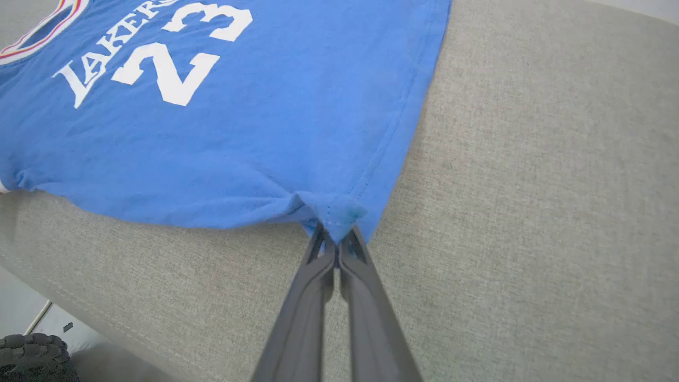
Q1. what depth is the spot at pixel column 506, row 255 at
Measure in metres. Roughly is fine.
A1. 0.15 metres from the camera.

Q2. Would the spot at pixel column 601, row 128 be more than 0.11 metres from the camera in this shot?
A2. Yep.

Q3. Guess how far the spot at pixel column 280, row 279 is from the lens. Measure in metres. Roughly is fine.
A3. It's about 0.16 metres away.

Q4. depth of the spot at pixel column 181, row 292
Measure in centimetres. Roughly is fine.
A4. It's roughly 17 centimetres from the lens.

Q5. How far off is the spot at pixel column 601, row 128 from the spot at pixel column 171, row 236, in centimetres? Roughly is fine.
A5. Best guess: 32 centimetres.

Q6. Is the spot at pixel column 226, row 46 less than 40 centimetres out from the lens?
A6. Yep.

